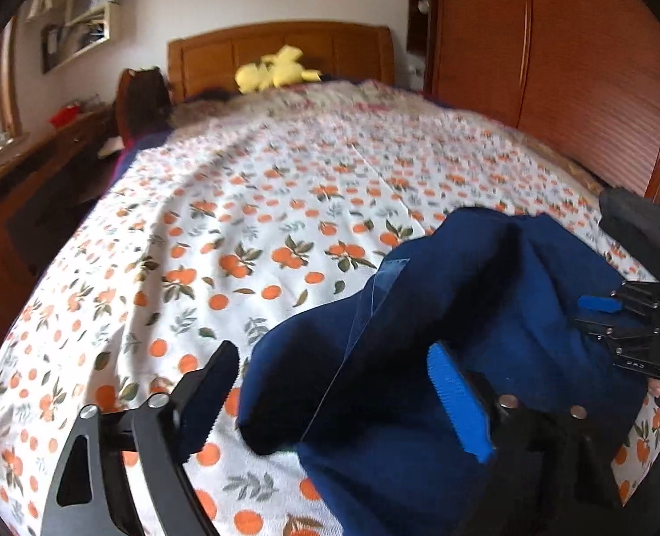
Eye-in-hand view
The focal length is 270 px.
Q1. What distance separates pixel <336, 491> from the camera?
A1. 12.0 centimetres.

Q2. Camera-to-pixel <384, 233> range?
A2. 36.6 centimetres.

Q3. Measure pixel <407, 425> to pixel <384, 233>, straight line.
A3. 26.0 centimetres.

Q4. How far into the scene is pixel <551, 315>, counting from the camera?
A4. 19.7 centimetres.

